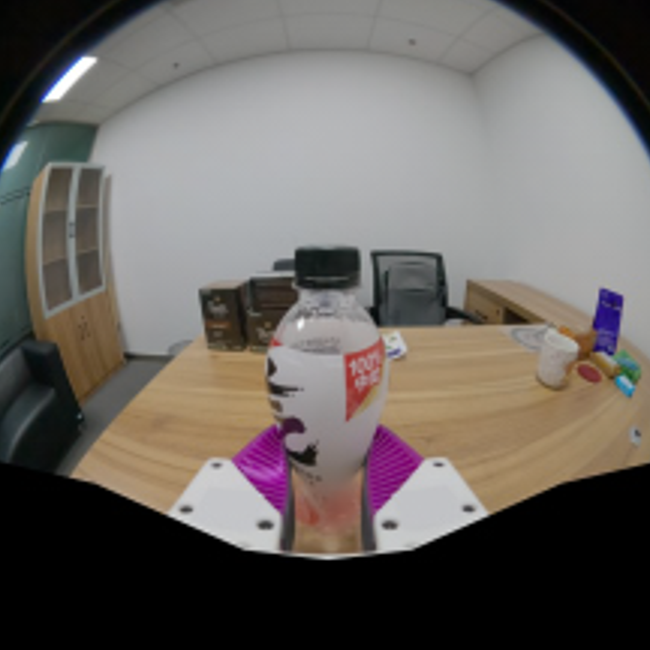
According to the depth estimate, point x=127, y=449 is 26 cm from the camera.
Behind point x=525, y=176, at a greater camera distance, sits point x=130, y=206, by 45 cm.
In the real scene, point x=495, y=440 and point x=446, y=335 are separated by 39 cm, point to point.
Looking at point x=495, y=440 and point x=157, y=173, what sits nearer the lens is point x=495, y=440.
